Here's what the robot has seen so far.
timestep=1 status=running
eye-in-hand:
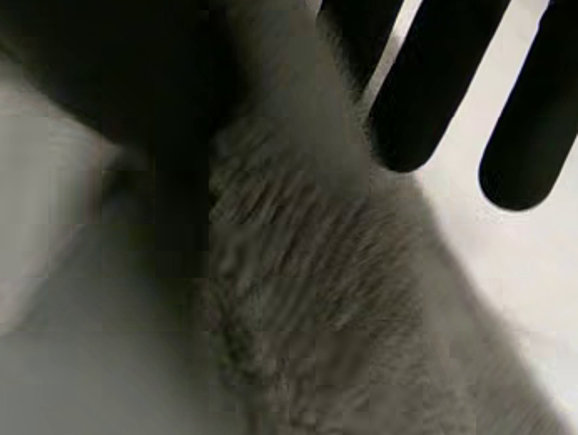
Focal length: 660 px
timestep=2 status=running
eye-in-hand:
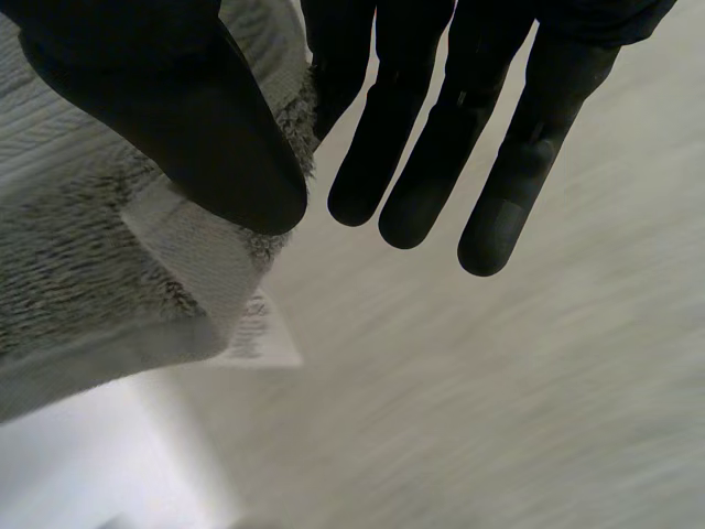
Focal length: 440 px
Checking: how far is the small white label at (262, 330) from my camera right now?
Around 590 mm
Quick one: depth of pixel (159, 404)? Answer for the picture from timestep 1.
Around 139 mm
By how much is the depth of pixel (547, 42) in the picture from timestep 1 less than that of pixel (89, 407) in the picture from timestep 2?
376 mm
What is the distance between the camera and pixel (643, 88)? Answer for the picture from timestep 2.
Around 545 mm
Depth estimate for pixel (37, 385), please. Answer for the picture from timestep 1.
Around 131 mm
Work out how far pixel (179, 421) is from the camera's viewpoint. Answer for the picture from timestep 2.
Around 603 mm
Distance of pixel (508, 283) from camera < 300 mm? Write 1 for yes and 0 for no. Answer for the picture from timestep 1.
1
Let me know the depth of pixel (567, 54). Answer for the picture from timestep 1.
Around 114 mm
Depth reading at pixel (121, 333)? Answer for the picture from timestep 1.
Around 144 mm
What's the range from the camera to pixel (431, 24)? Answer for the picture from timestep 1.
Around 127 mm
